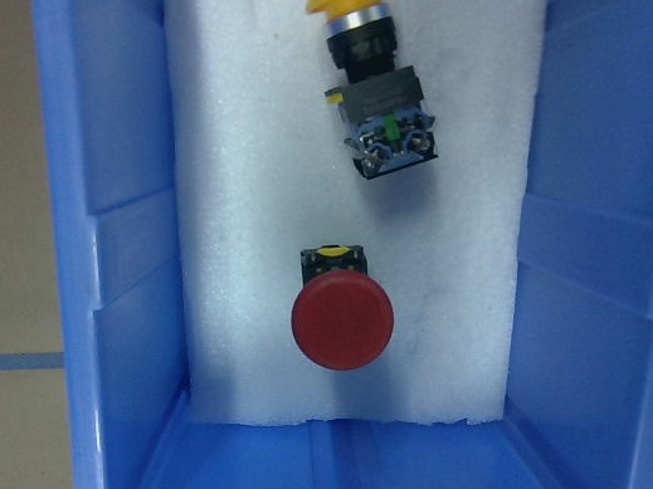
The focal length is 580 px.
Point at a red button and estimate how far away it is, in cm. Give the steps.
Position in the image: (342, 319)
Opposite edges: (292, 320), (393, 320)
Size in pixels = 393 - 292 = 101 px
Physical size ≈ 3.7 cm
Depth = focal length * physical size / size in pixels = 580 * 3.7 / 101 = 21.2 cm
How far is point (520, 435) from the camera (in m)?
0.29
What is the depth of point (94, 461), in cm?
20.2
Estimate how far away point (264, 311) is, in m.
0.29
